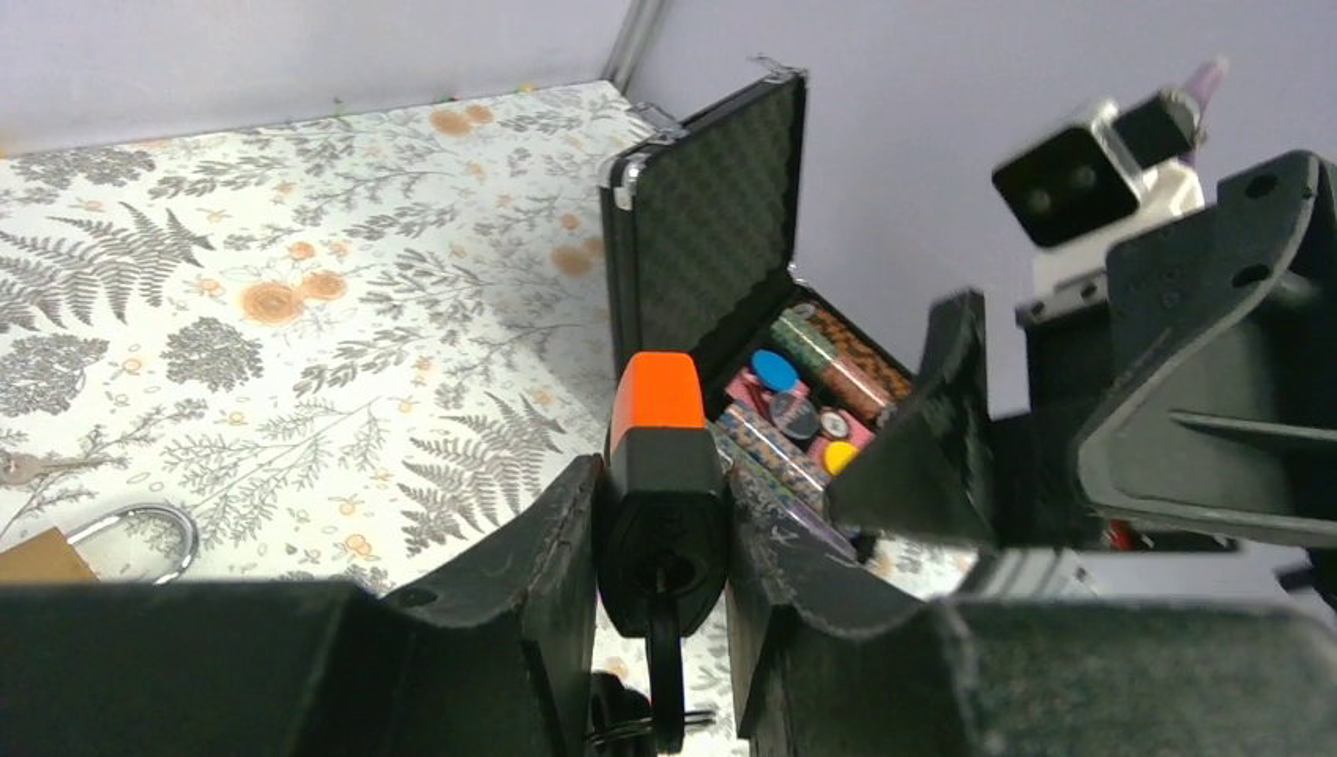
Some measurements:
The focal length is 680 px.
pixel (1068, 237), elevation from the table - 366 millimetres
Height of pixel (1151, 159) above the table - 402 millimetres
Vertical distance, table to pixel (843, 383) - 36 millimetres
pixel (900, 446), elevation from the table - 317 millimetres
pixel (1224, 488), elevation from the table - 389 millimetres
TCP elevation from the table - 342 millimetres
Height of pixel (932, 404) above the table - 322 millimetres
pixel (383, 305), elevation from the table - 0 millimetres
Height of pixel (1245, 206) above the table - 420 millimetres
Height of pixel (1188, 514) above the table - 387 millimetres
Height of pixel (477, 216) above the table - 0 millimetres
